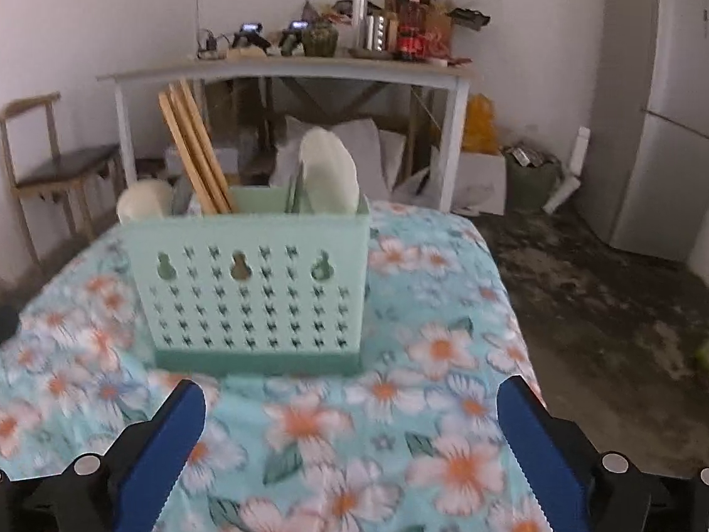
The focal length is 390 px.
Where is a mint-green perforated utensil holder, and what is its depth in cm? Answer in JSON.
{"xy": [249, 295], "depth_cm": 27.2}
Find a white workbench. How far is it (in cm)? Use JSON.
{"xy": [293, 72], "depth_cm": 88.6}
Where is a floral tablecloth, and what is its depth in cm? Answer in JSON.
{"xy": [406, 471], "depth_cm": 23.6}
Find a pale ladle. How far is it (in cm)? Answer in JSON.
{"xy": [145, 201], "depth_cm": 28.6}
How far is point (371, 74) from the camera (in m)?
0.856
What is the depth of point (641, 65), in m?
1.177
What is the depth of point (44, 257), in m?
1.266
